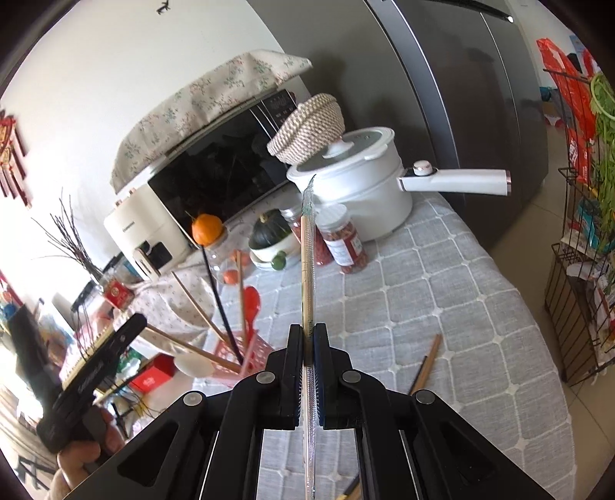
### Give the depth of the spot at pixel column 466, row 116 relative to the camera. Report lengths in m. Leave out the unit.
0.35

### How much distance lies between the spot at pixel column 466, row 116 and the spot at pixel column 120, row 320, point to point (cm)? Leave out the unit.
120

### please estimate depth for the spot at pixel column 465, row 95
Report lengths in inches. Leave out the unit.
13

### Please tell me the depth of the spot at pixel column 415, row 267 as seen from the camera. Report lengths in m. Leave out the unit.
0.37

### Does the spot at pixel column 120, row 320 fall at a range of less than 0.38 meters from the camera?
No.

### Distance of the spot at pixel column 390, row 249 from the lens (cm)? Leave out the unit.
42

